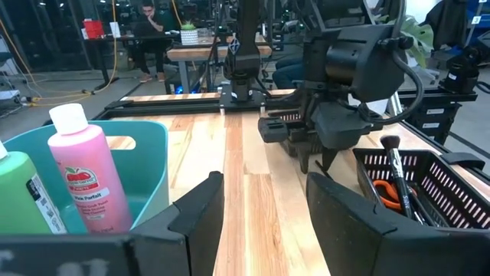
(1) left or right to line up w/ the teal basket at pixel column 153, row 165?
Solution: left
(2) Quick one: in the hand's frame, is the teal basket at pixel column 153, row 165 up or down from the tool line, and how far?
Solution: down: 0.095 m
